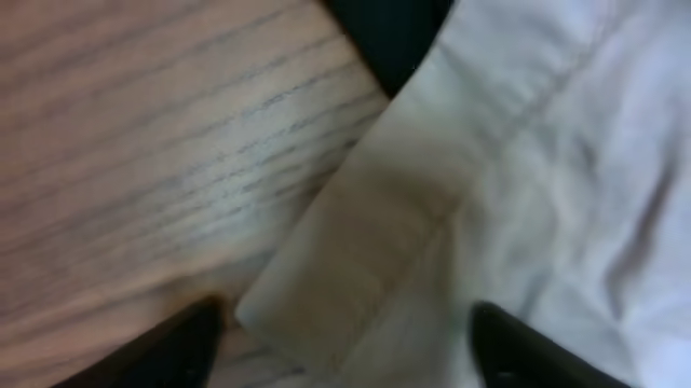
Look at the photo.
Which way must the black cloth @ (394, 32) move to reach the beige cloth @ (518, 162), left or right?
right
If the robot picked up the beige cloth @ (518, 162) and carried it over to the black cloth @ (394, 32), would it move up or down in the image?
up
